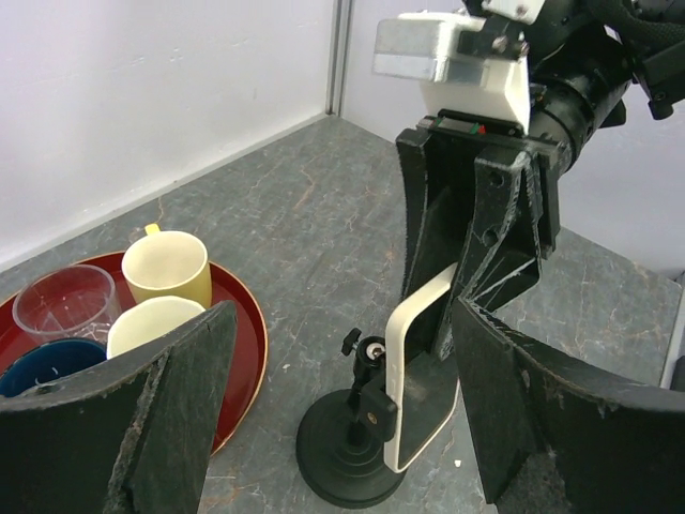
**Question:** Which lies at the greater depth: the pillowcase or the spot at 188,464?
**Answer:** no pillowcase in this image

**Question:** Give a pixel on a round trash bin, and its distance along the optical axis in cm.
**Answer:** not visible

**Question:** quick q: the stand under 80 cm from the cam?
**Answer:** yes

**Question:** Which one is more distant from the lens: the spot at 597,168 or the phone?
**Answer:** spot at 597,168

